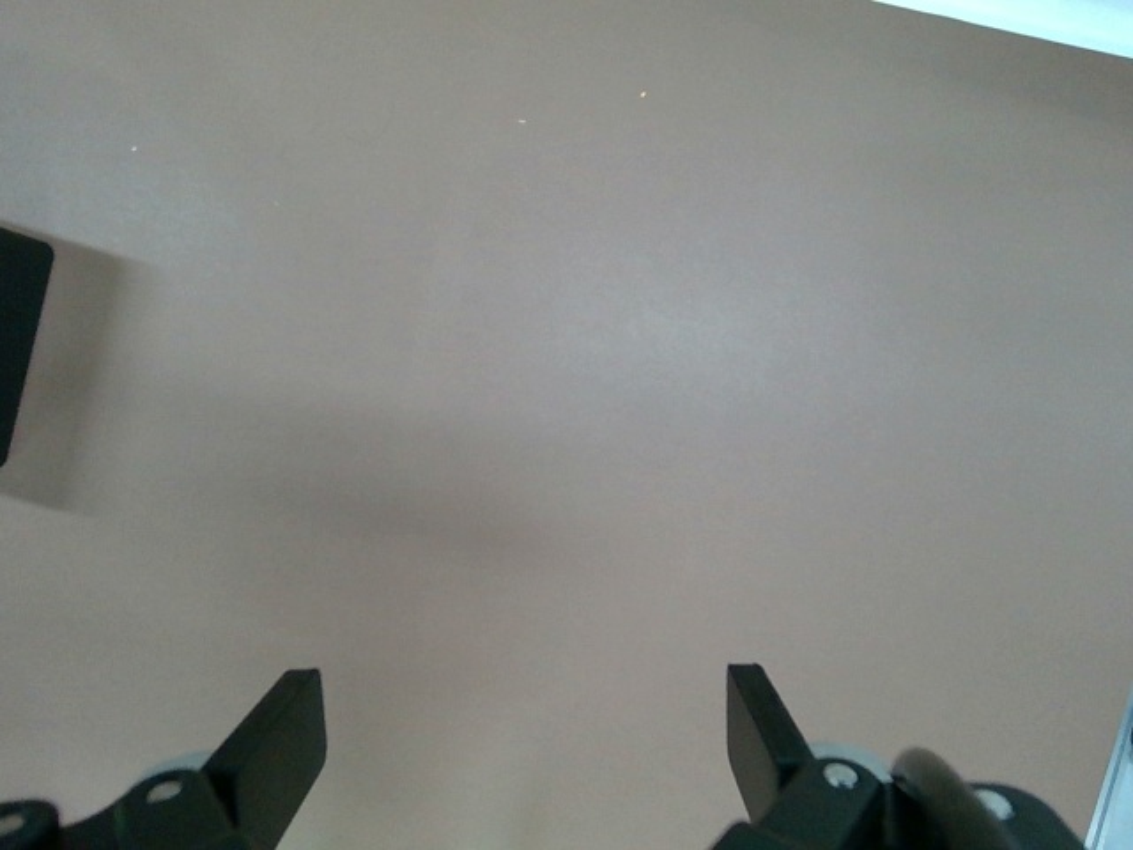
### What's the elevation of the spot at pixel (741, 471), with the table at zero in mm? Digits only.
0

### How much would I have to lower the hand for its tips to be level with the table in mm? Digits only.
494

